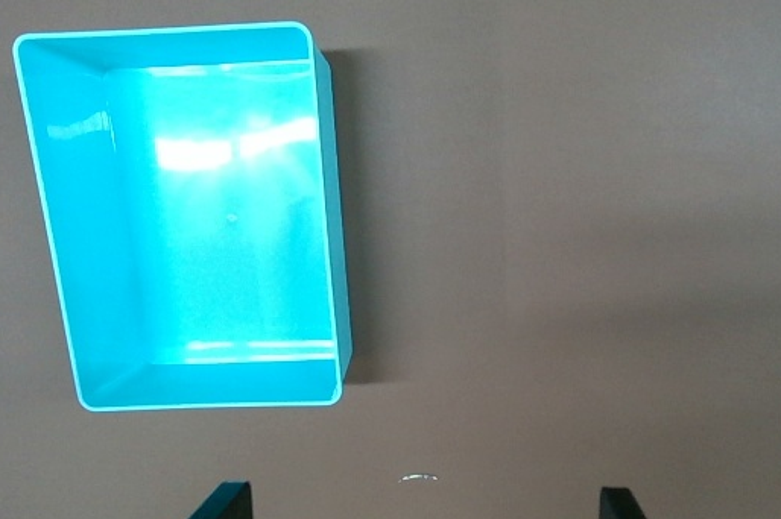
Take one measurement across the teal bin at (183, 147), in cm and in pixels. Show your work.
Real size ≈ 32.1 cm
Opposite edges: (169, 29), (198, 406)
Size in pixels = sqrt((198 - 169)^2 + (406 - 29)^2) = 378 px
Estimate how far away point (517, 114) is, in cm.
56.6
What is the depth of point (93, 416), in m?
0.637
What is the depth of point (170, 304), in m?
0.609
